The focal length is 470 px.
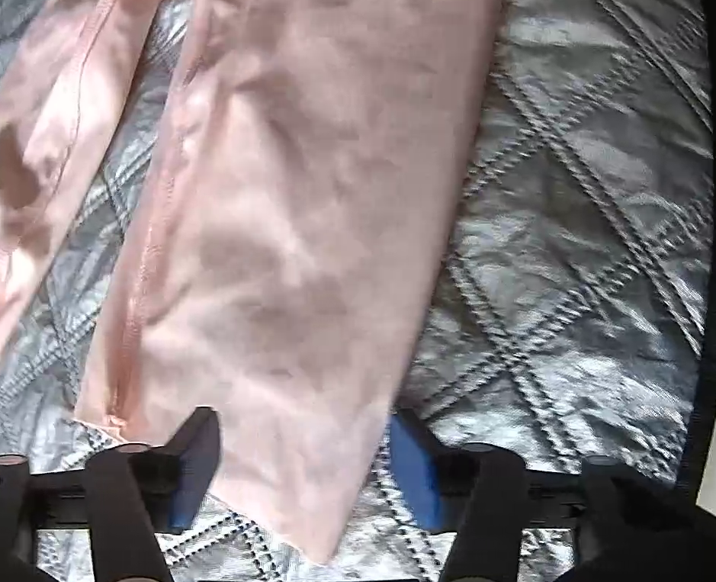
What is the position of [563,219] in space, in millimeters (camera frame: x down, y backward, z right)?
(-21, -155, 63)

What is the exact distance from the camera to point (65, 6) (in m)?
0.260

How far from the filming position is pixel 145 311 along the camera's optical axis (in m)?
0.193

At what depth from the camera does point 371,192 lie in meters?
0.176

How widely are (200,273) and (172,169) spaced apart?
46 mm

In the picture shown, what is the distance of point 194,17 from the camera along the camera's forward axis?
8.42 inches

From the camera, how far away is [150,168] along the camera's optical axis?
20.4 centimetres

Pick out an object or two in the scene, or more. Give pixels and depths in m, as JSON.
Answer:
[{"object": "pink leggings", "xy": [311, 148], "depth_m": 0.185}, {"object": "grey quilted bed", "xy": [578, 209], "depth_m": 0.155}]

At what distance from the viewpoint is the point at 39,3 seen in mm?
279

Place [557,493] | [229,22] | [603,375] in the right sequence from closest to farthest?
[557,493]
[603,375]
[229,22]

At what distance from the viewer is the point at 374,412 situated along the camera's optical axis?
16.3 centimetres

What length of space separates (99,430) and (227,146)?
0.397 feet

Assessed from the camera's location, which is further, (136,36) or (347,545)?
(136,36)

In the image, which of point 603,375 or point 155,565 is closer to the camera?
point 155,565

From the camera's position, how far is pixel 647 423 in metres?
0.137

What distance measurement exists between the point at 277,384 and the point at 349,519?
5.0 centimetres

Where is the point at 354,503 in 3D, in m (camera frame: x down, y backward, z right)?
(0.067, -0.164, 0.000)

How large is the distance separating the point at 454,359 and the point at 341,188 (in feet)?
0.223
